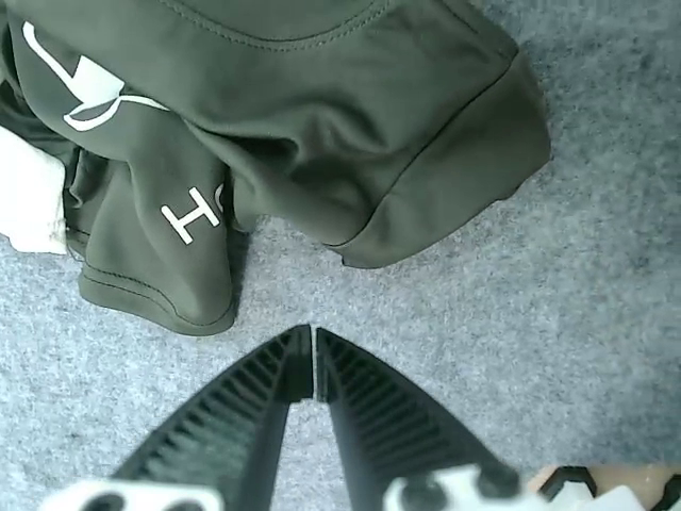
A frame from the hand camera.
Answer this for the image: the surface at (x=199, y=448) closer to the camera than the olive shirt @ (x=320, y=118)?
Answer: Yes
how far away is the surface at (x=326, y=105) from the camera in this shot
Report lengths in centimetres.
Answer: 19.0 cm
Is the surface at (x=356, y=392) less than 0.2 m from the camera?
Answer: Yes
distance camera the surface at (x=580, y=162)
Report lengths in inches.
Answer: 8.5 in
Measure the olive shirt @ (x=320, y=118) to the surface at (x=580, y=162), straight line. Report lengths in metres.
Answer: 0.119 m
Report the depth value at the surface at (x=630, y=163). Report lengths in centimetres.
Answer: 21.3 cm
